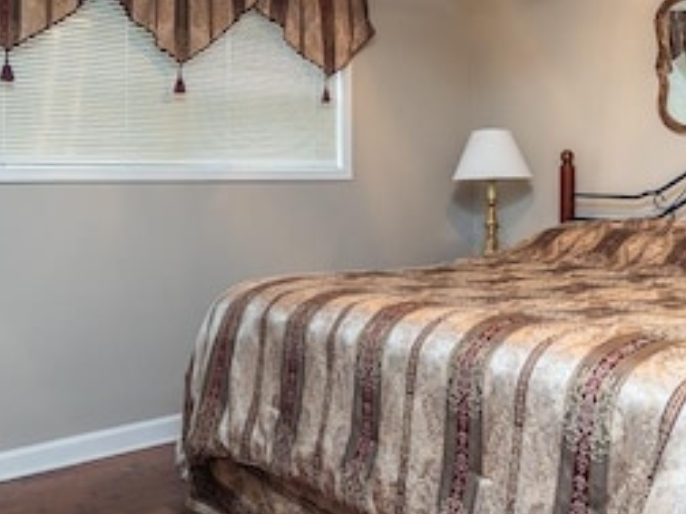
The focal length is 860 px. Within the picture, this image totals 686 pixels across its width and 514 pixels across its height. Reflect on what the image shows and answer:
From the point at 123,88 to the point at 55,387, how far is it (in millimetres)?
1248

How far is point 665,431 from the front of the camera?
1.61m

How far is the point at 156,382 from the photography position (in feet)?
12.6

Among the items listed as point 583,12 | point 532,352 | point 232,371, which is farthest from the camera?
point 583,12

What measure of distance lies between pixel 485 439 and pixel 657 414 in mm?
443

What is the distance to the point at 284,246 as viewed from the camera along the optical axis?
418 centimetres

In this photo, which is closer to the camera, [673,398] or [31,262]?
[673,398]

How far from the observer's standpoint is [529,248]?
400 centimetres

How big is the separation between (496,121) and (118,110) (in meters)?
2.16

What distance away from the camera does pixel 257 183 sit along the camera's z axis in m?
4.07

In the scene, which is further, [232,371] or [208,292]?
[208,292]

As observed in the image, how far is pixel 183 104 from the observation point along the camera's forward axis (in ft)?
12.6

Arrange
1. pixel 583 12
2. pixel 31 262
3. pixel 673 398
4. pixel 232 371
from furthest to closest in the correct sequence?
1. pixel 583 12
2. pixel 31 262
3. pixel 232 371
4. pixel 673 398

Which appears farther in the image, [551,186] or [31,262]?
[551,186]

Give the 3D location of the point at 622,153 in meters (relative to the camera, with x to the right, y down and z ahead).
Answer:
(1.39, -0.52, 4.18)

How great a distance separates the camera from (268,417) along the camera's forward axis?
2621mm

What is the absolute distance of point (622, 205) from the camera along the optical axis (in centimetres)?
419

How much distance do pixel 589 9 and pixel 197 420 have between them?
285 cm

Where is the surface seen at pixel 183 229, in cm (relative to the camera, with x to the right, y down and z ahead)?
(-69, -13, 385)

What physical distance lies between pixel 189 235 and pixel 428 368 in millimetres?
1984

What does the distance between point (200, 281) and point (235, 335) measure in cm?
115

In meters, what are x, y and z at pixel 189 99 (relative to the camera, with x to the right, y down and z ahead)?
(-0.68, -0.71, 3.85)

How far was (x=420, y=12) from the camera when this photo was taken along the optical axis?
15.2 feet
